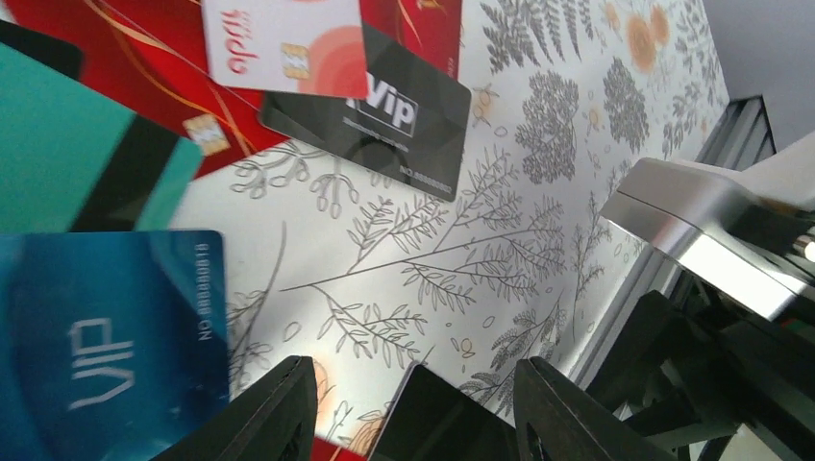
A scanner reads this picture one horizontal line at a time, beginning with the bottom line. Which of the blue VIP card at (114, 354) or the black card at (394, 132) does it reach first?
The blue VIP card
Which side of the blue VIP card at (114, 354), right or left, should a spoon go if it must sit between the blue VIP card at (114, 354) and the black card at (394, 132) in the picture?
Right
Fill the blank with left or right so the sentence is incorrect for the camera view: 'The gripper is not to the ___ of the blue VIP card at (114, 354).'
Right
If a background remover erased everything farther away than the nearer of the black card at (394, 132) and the blue VIP card at (114, 354), would the black card at (394, 132) be erased?
Yes
If the image were displayed upside down on a monitor, which of the blue VIP card at (114, 354) or the black card at (394, 132) would a viewer see further up the screen?
The blue VIP card
If the two objects were actually the same size, which would look bigger in the image, the black card at (394, 132) or the blue VIP card at (114, 354)?
The blue VIP card
